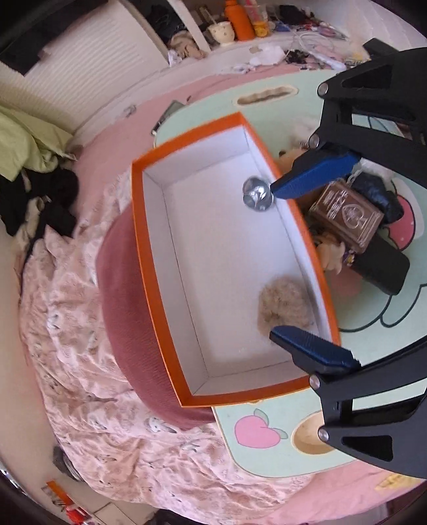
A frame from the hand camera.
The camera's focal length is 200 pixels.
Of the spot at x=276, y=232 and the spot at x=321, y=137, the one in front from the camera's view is the spot at x=321, y=137.
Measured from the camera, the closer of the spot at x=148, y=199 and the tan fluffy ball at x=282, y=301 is the tan fluffy ball at x=282, y=301.
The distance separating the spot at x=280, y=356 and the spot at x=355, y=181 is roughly 6.9 inches.
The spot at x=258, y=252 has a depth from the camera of 7.5 inches.
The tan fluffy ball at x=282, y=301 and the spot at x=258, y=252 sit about 2.1 inches from each other.
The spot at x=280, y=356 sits 6.7 inches from the camera.
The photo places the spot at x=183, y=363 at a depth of 6.3 inches.
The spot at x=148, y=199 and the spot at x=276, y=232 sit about 5.3 inches from each other.
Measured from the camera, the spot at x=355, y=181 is 5.7 inches away.
